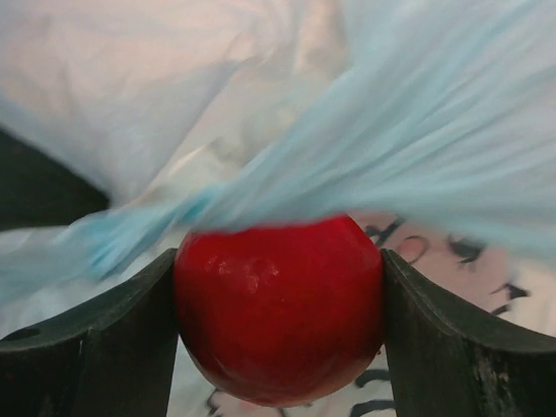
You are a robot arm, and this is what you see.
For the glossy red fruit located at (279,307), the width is 6.1 cm.
